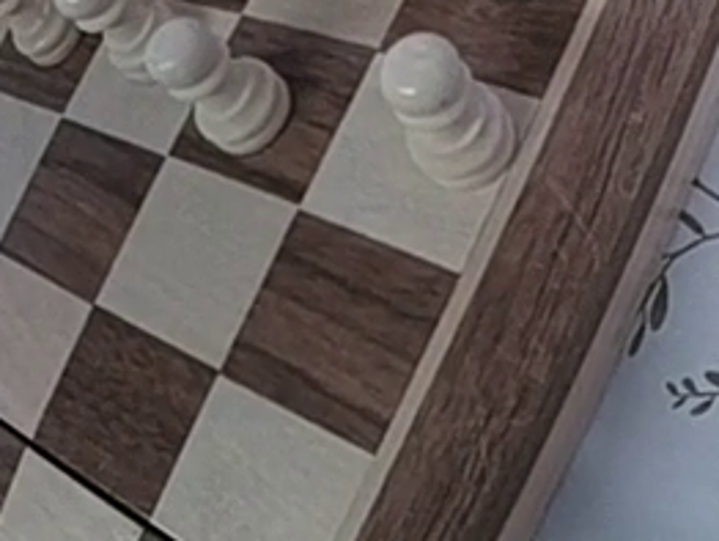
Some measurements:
Is distance camera to the surface at (673,410) smaller than 3.6 inches? Answer: no
Is distance camera to the surface at (624,278) smaller than 9 inches? Answer: yes
Is distance camera to the surface at (638,221) smaller than 9 inches? Answer: yes
Is distance camera to the surface at (149,509) smaller than 9 inches? Answer: yes
Is distance camera to the surface at (451,108) smaller than 2.1 inches? Answer: no
Is distance camera to the surface at (251,196) smaller than 2.5 inches? Answer: no
Can you tell how far the surface at (566,133) is from the camera? Answer: 5.4 inches
